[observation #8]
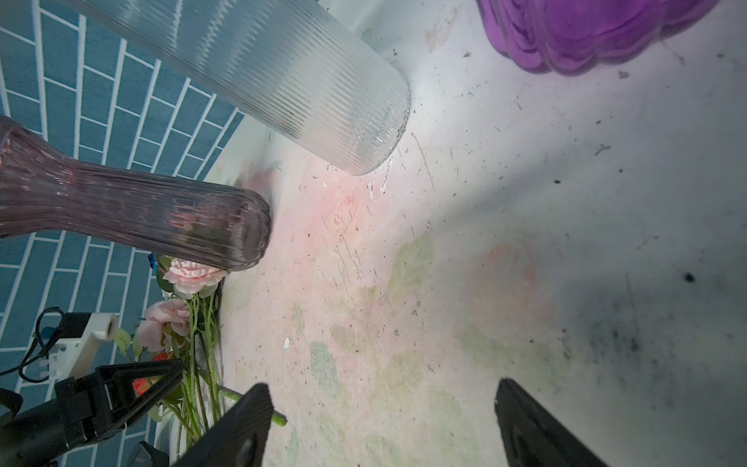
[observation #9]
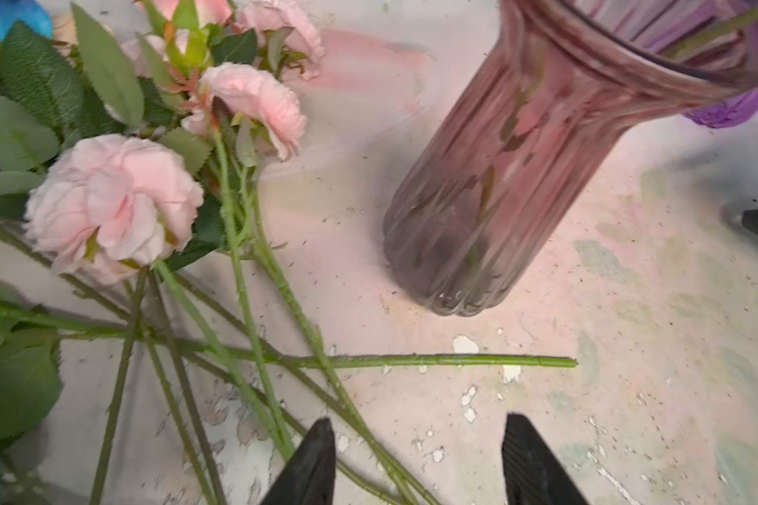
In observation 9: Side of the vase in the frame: right.
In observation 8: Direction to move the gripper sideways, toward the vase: left.
